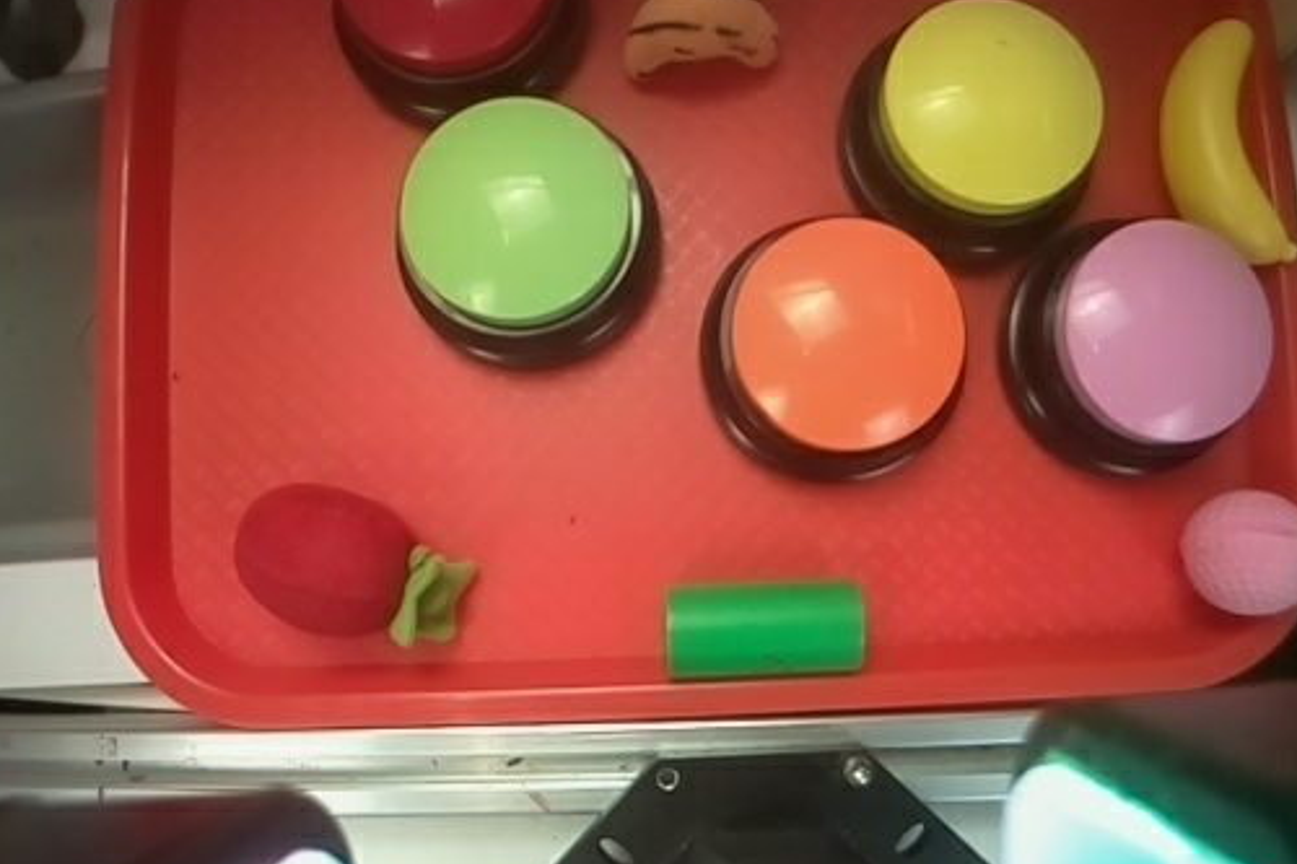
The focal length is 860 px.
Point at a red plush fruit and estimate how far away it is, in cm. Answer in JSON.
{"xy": [325, 553], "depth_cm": 24.6}
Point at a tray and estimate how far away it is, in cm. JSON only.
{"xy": [273, 359], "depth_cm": 28.3}
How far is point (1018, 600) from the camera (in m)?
0.286
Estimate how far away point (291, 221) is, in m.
0.285
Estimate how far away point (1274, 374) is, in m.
0.289
